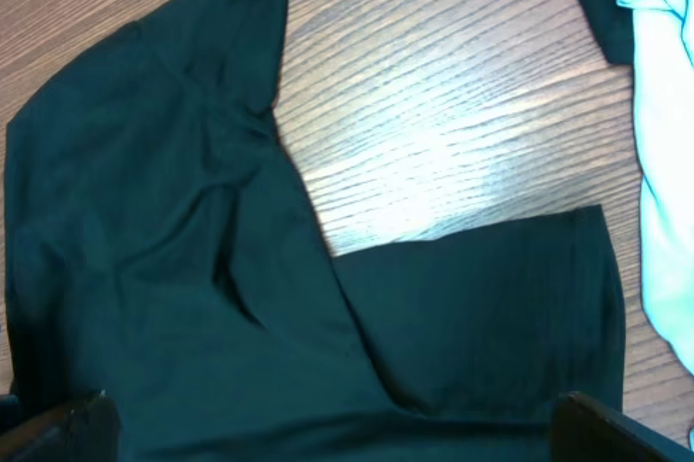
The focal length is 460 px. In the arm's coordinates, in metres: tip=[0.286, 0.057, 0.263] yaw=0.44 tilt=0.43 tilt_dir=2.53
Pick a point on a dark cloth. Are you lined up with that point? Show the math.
Dark cloth: pixel (610, 20)
Going straight down, the gripper lands at: (412, 271)
Offset right in the image: about 0.132 m
Offset up in the image: about 0.178 m
Image right, in the arm's axes = (cos(yaw), sin(yaw)) = (cos(0.44), sin(0.44)) = (0.905, 0.426)
Image up, in the arm's axes = (-sin(yaw), cos(yaw)) = (-0.426, 0.905)
Move = offset right * image right + offset up * image up = 0.132 * (0.905, 0.426) + 0.178 * (-0.426, 0.905) = (0.044, 0.217) m
Goal = tip + move = (0.286, 0.057) + (0.044, 0.217) = (0.330, 0.274) m
Distance to move = sqrt(0.044^2 + 0.217^2) = 0.221 m
Lined up (within 0.02 m)? 0.221 >= 0.02, so no
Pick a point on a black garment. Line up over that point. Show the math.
Black garment: pixel (319, 378)
Going straight down, the gripper lands at: (412, 271)
Offset right in the image: about -0.073 m
Offset up in the image: about -0.090 m
Image right, in the arm's axes = (cos(yaw), sin(yaw)) = (cos(0.44), sin(0.44)) = (0.905, 0.426)
Image up, in the arm's axes = (-sin(yaw), cos(yaw)) = (-0.426, 0.905)
Move = offset right * image right + offset up * image up = -0.073 * (0.905, 0.426) + (-0.090) * (-0.426, 0.905) = (-0.028, -0.113) m
Goal = tip + move = (0.286, 0.057) + (-0.028, -0.113) = (0.258, -0.056) m
Distance to move = sqrt((-0.028)^2 + (-0.113)^2) = 0.116 m
Lined up already (within 0.02 m)? 0.116 >= 0.02, so no
